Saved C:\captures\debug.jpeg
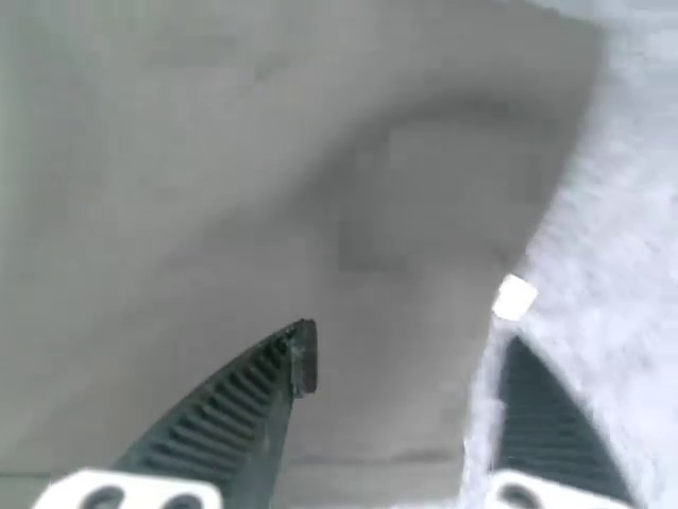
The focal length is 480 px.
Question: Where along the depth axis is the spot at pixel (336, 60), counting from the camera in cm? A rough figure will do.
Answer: approximately 15cm

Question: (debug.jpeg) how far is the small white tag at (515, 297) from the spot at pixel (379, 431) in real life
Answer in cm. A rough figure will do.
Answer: approximately 7cm

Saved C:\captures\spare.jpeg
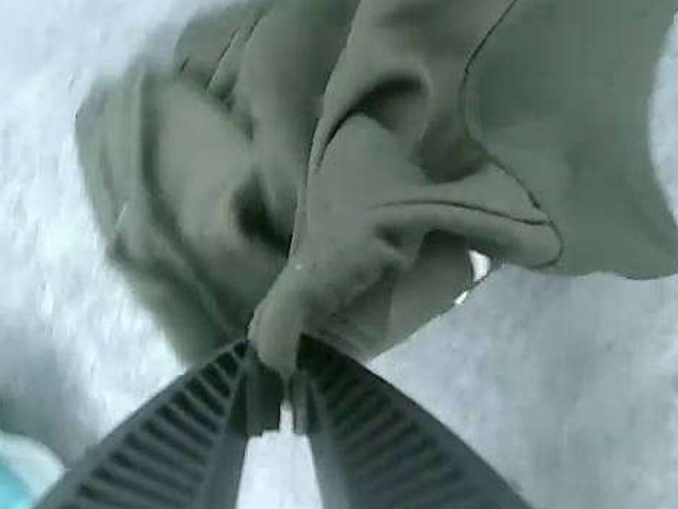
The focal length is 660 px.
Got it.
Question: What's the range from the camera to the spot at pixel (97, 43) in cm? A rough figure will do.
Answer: approximately 24cm

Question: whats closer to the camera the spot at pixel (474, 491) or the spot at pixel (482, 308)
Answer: the spot at pixel (474, 491)

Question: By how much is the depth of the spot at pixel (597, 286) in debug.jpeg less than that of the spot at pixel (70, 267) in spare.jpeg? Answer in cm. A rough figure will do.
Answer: 8cm

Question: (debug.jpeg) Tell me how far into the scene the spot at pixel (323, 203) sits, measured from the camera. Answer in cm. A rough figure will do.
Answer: approximately 16cm

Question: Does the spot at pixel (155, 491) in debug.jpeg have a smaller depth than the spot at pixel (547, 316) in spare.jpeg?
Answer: yep

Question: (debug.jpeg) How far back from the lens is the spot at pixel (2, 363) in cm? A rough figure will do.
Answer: approximately 17cm

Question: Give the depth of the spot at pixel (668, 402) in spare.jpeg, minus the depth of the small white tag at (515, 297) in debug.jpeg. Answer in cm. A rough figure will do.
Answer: 7cm

